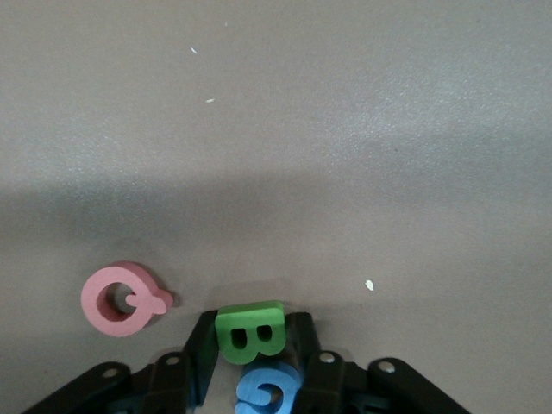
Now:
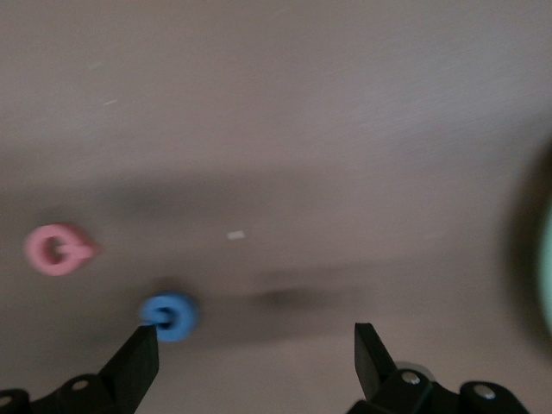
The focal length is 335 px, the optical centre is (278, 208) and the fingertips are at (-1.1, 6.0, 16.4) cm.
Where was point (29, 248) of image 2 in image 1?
[87, 299]
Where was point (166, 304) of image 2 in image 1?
[266, 379]
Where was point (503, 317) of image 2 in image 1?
out of view
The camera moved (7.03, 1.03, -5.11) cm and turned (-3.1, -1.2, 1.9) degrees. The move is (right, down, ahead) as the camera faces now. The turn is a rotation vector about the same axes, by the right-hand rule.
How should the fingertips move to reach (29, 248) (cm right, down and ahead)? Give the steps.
Match in image 1: (87, 299)
Lens distortion: small
Without the rotation = (87, 299) rotated by (3.1, 1.2, -1.9) degrees = (101, 285)
Shift in x = 101 - 29 = 72 px
Pixels from centre = 101 - 278 = -177 px
Depth = (focal length × move right - pixels from centre × move ahead) / shift = (335 × 7.03 - (-177) × (-5.11)) / 72 = (2355.05 - 904.47) / 72 = 1450.58 / 72 = 20.1 cm
Right of the camera ≈ -15.1 cm
Down from the camera ≈ 2.5 cm
Offset = (right, down, depth) - fingertips = (-15.1, 2.5, 20.1) - (-1.1, 6.0, 16.4) = (-14.0, -3.5, 3.7) cm
Would closing now pinch that exact spot? no
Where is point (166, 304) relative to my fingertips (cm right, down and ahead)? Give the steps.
Match in image 1: (266, 379)
Lens distortion: small
Without the rotation = (266, 379) rotated by (3.1, 1.2, -1.9) degrees = (278, 357)
Shift in x = 278 - 166 = 112 px
Pixels from centre = 278 - 278 = 0 px
Depth = (focal length × move right - pixels from centre × move ahead) / shift = (335 × 7.03 - 0 × (-5.11)) / 112 = (2355.05 - 0) / 112 = 2355.05 / 112 = 21.0 cm
Right of the camera = (x - centre x) × depth / focal length = (166 - 278) × 21.0 / 335 = -7.0 cm
Down from the camera = (y - centre y) × depth / focal length = (304 - 208) × 21.0 / 335 = 6.0 cm
Offset = (right, down, depth) - fingertips = (-7.0, 6.0, 21.0) - (-1.1, 6.0, 16.4) = (-5.9, 0.0, 4.6) cm
Would closing now pinch that exact spot? no
